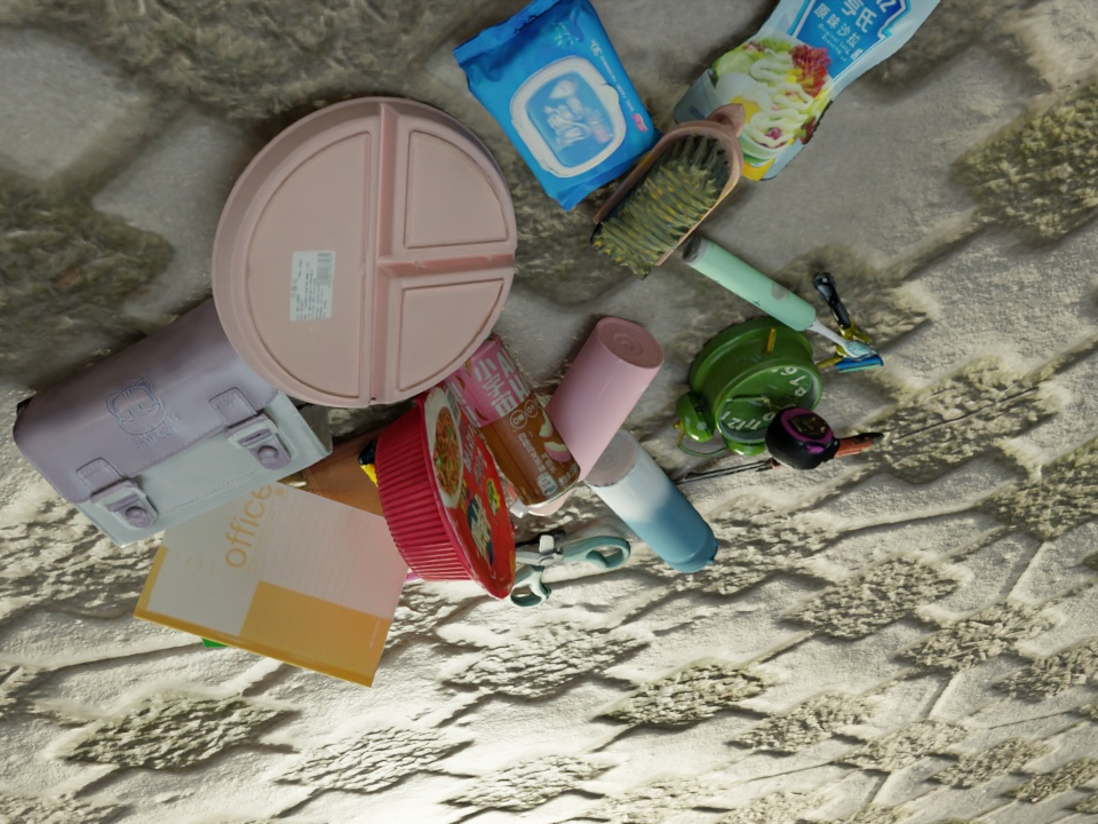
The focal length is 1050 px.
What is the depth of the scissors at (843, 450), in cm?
103.9
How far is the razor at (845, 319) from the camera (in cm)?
94.7
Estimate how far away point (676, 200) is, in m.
0.710
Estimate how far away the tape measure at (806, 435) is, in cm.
93.3
